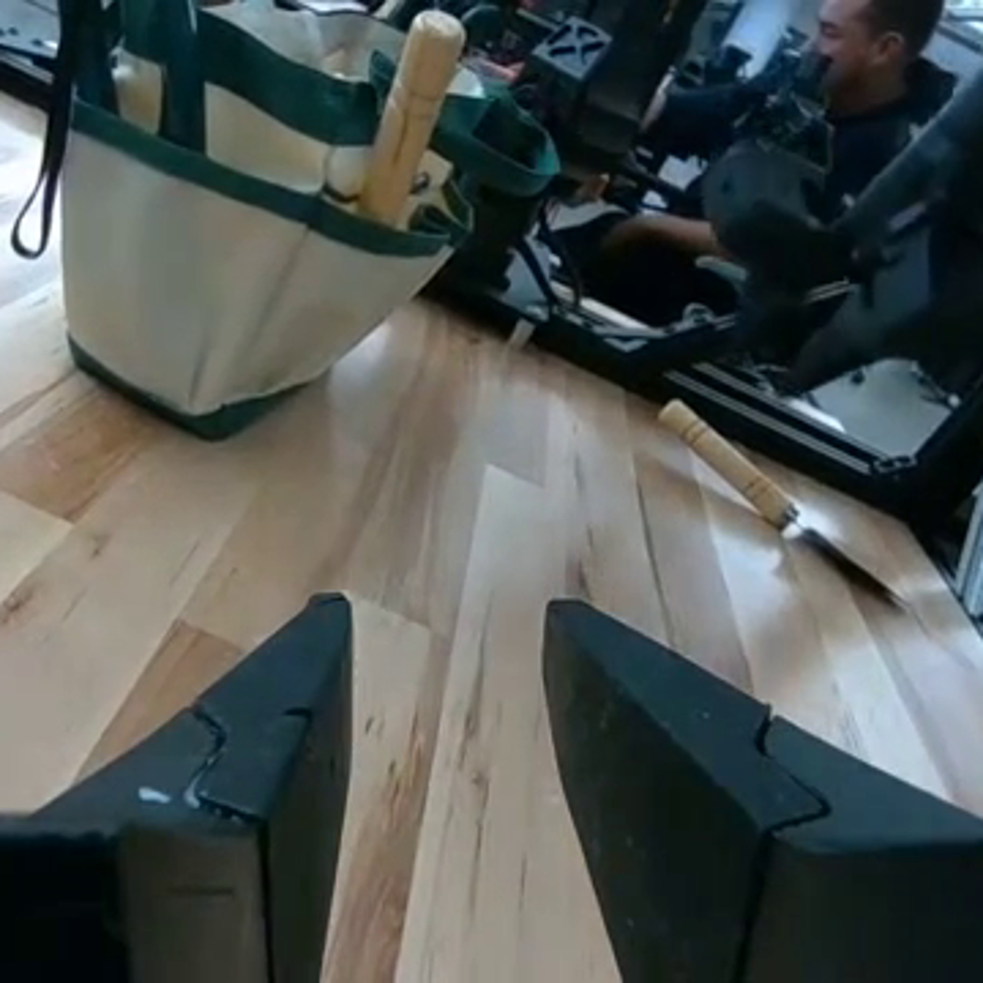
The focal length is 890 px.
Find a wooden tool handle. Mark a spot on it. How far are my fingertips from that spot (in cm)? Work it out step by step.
Where the fingertips would meet: pixel (450, 653), depth ≈ 11.0 cm
Wooden tool handle: pixel (681, 421), depth ≈ 56.6 cm
Forward = object depth − fingertip depth = 56.6 − 11.0 = 45.6 cm
Right of the fingertips ≈ 19.0 cm
Down from the fingertips ≈ -6.8 cm
Total distance = √(forward² + right² + down²) = √(45.6² + 19.0² + (-6.8)²) = 49.9 cm
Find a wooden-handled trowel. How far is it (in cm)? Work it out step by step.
Pixel: (774, 503)
Edge pixels: (666, 406), (866, 588)
Size in pixels = √((866 − 666)² + (588 − 406)²) = 270 px
Actual size ≈ 16.0 cm
Distance from the camera = focal length × actual size ÷ size in pixels = 890 × 16.0 ÷ 270 = 52.7 cm
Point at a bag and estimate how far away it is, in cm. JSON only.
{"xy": [238, 277], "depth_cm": 31.3}
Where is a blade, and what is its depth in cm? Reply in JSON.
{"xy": [828, 547], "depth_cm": 52.5}
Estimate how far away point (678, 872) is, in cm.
7.0
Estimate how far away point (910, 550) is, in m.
0.582
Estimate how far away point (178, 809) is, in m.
0.059
